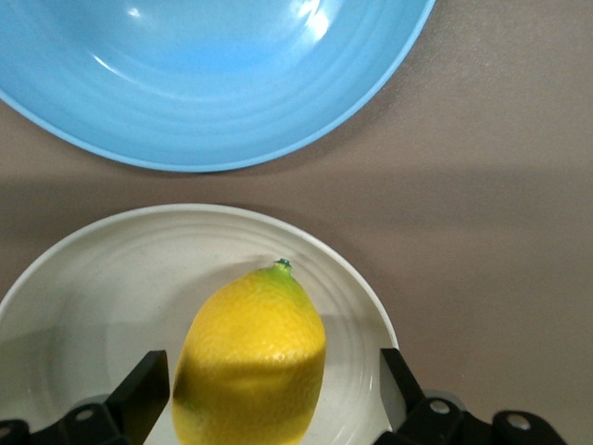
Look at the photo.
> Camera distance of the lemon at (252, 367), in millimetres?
128 mm
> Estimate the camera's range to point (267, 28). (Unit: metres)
0.15 m
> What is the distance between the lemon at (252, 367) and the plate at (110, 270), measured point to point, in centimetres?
8 cm
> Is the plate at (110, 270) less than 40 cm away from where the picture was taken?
yes
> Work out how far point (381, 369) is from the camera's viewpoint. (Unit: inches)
6 in
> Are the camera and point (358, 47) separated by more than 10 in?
no
